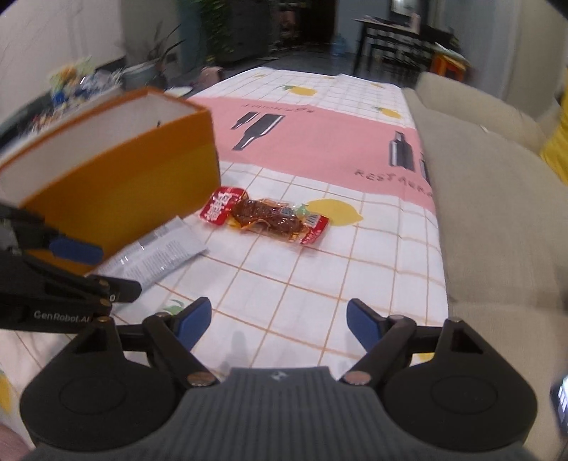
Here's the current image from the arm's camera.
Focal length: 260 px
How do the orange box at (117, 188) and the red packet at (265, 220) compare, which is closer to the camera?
The orange box is nearer the lens.
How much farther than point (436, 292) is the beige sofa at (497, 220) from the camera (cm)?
My estimate is 8.7 centimetres.
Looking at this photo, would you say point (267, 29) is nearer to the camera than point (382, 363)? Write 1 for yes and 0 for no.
0
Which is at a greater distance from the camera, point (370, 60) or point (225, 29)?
It's point (370, 60).
